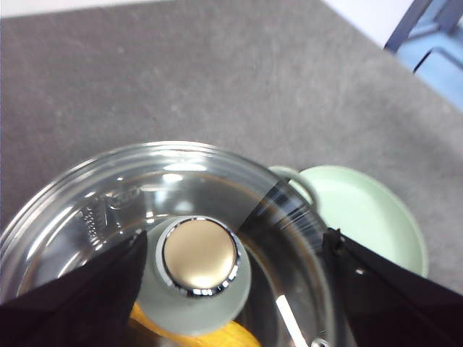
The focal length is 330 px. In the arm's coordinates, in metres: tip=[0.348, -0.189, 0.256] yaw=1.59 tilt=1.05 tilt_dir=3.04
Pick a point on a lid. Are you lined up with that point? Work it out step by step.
Lid: at (236, 269)
Going straight down, the gripper lands at: (215, 287)
Gap right in the picture ≈ 0.011 m
Gap up in the picture ≈ 0.011 m
Picture right, in the arm's axes = (cos(yaw), sin(yaw)) = (cos(1.59), sin(1.59)) = (-0.019, 1.000)
Picture up, in the arm's axes = (-sin(yaw), cos(yaw)) = (-1.000, -0.019)
Move = gap right × picture right + gap up × picture up = 0.011 × (-0.019, 1.000) + 0.011 × (-1.000, -0.019) = (-0.011, 0.011) m
Goal = tip + move = (0.348, -0.189) + (-0.011, 0.011) = (0.337, -0.178) m
Distance to move = √((-0.011)² + 0.011²) = 0.016 m
Lined up (within 0.02 m)? 0.016 < 0.02, so yes
